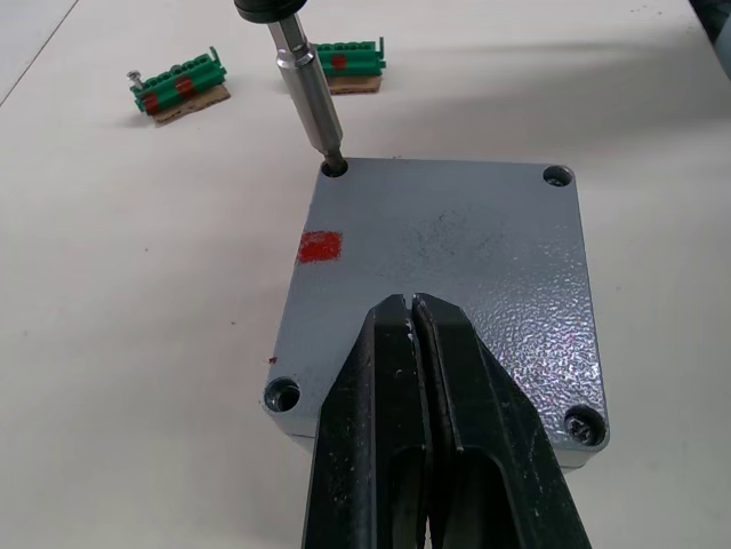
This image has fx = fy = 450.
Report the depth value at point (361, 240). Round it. 12 centimeters.
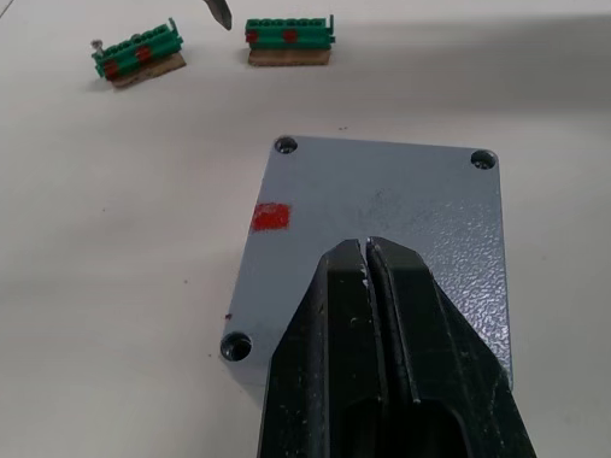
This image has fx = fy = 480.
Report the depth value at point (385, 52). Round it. 27 centimeters.
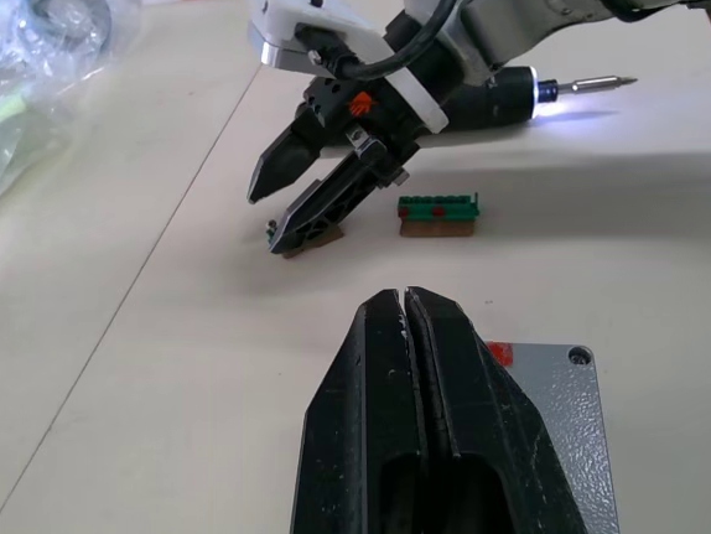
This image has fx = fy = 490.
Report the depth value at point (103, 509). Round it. 23 centimeters.
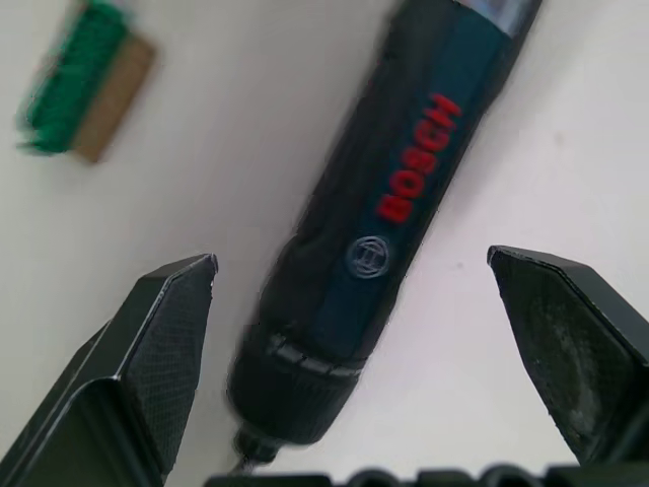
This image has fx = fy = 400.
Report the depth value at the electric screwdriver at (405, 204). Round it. 11 centimeters.
